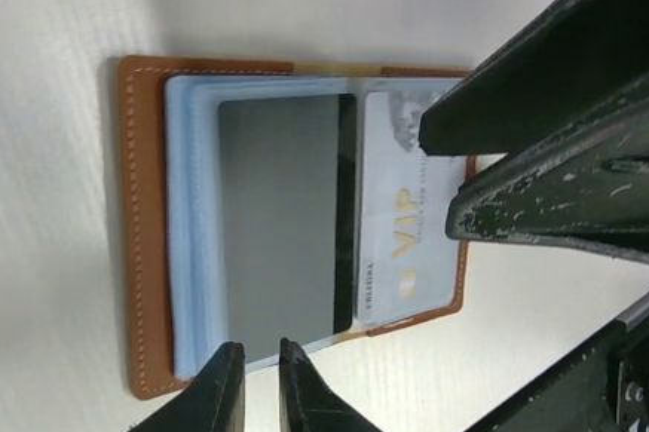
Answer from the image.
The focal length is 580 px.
1. Along the gripper's forward direction, how far do the fingertips have left to the card holder at (181,221) (centimetres)? No need to be exact. Write numbers in words.
Four centimetres.
2. Am I to the right of the card holder at (181,221), meaning I should slide left? (Y/N)
Y.
